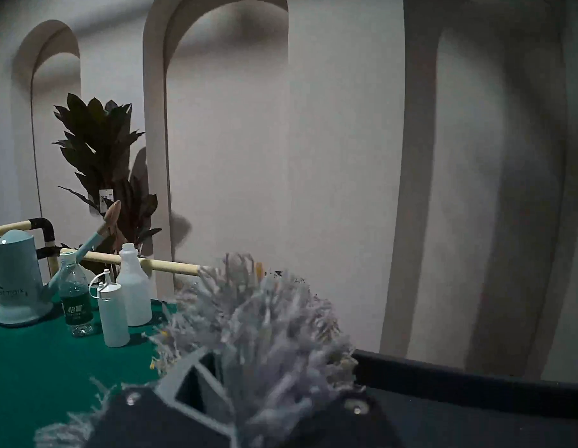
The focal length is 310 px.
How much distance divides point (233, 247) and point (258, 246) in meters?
0.164

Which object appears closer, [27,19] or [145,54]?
[145,54]

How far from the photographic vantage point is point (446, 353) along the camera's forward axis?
5.322 ft

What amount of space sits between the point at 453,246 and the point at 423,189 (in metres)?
0.312

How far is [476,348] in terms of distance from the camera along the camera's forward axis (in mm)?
1579

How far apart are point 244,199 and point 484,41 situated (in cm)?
140.8

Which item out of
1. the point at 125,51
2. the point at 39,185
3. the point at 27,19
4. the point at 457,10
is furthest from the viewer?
the point at 39,185

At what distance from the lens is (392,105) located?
1337 mm

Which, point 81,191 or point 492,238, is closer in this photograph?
point 492,238

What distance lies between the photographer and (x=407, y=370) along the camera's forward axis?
0.398 meters

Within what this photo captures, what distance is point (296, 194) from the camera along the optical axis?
149.5 cm

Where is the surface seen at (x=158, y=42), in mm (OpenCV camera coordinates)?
(-721, -1056, 1670)

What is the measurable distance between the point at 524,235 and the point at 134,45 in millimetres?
2212

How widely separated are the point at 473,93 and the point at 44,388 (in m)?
1.837

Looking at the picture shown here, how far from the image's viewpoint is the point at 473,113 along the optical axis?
1440 mm

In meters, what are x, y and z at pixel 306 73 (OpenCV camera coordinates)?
(0.088, -0.665, 1.398)

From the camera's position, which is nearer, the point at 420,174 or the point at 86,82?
the point at 420,174

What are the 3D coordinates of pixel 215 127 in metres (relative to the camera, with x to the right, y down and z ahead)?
(-0.398, -0.546, 1.729)

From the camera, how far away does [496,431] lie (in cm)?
33.6

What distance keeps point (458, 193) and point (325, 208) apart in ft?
2.093

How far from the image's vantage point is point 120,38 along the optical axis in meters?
1.577

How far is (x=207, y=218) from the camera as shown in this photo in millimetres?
1831

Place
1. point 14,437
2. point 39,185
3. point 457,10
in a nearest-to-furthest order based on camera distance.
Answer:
point 14,437
point 457,10
point 39,185
